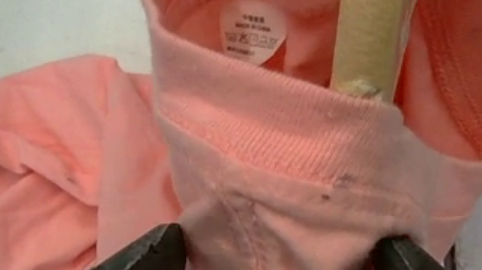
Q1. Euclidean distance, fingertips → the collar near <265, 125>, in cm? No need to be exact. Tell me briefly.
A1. From the end effector fingertips to the collar near <265, 125> it is 4 centimetres.

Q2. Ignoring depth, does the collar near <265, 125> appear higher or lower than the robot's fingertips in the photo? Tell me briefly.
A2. The collar near <265, 125> is higher in the photo.

